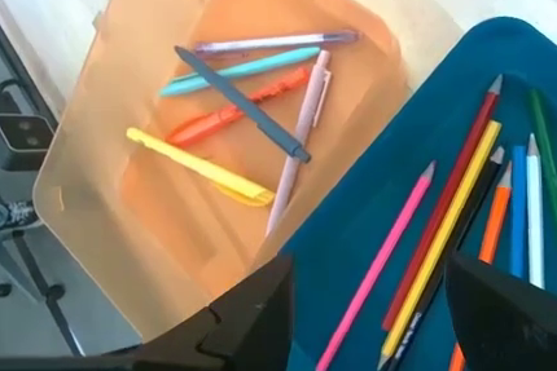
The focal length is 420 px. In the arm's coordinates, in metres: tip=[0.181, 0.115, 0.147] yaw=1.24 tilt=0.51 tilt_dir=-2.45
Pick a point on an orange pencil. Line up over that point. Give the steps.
Orange pencil: pixel (503, 188)
Where the gripper would land: (458, 202)
Gap right in the image ≈ 0.024 m
Gap up in the image ≈ 0.009 m
Image right, in the arm's axes = (cos(yaw), sin(yaw)) = (cos(1.24), sin(1.24)) = (0.325, 0.946)
Image up, in the arm's axes = (-sin(yaw), cos(yaw)) = (-0.946, 0.325)
Move = gap right * image right + gap up * image up = 0.024 * (0.325, 0.946) + 0.009 * (-0.946, 0.325) = (-0.001, 0.026) m
New position = tip + move = (0.181, 0.115) + (-0.001, 0.026) = (0.180, 0.141) m
Length of the move = sqrt((-0.001)^2 + 0.026^2) = 0.026 m
Already lined up (within 0.02 m)? 0.026 >= 0.02, so no
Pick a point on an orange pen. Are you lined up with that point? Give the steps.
Orange pen: pixel (204, 126)
Where the gripper would land: (458, 202)
Gap right in the image ≈ -0.191 m
Gap up in the image ≈ 0.050 m
Image right, in the arm's axes = (cos(yaw), sin(yaw)) = (cos(1.24), sin(1.24)) = (0.325, 0.946)
Image up, in the arm's axes = (-sin(yaw), cos(yaw)) = (-0.946, 0.325)
Move = gap right * image right + gap up * image up = -0.191 * (0.325, 0.946) + 0.050 * (-0.946, 0.325) = (-0.109, -0.164) m
New position = tip + move = (0.181, 0.115) + (-0.109, -0.164) = (0.072, -0.049) m
Length of the move = sqrt((-0.109)^2 + (-0.164)^2) = 0.197 m
Lined up (within 0.02 m)? 0.197 >= 0.02, so no
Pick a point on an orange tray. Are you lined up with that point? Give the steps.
Orange tray: pixel (163, 238)
Where the gripper would land: (458, 202)
Gap right in the image ≈ -0.243 m
Gap up in the image ≈ -0.044 m
Image right, in the arm's axes = (cos(yaw), sin(yaw)) = (cos(1.24), sin(1.24)) = (0.325, 0.946)
Image up, in the arm's axes = (-sin(yaw), cos(yaw)) = (-0.946, 0.325)
Move = gap right * image right + gap up * image up = -0.243 * (0.325, 0.946) + (-0.044) * (-0.946, 0.325) = (-0.037, -0.244) m
New position = tip + move = (0.181, 0.115) + (-0.037, -0.244) = (0.144, -0.129) m
Length of the move = sqrt((-0.037)^2 + (-0.244)^2) = 0.247 m
Lined up (within 0.02 m)? 0.247 >= 0.02, so no
